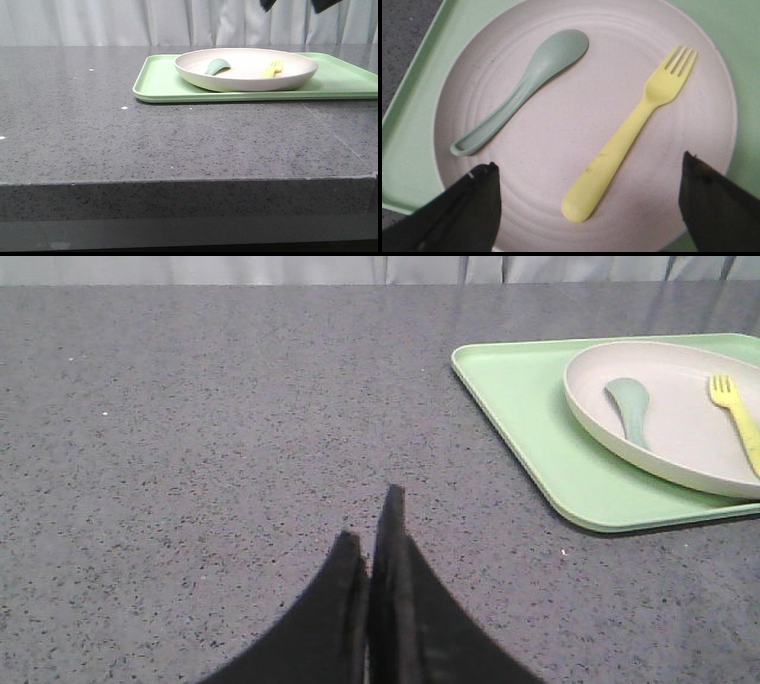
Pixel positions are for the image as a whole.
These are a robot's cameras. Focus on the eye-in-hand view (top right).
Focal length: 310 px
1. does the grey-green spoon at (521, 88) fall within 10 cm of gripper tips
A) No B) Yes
A
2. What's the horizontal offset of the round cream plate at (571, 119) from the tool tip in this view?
left 0.013 m
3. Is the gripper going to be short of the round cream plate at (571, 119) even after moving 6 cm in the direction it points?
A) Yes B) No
A
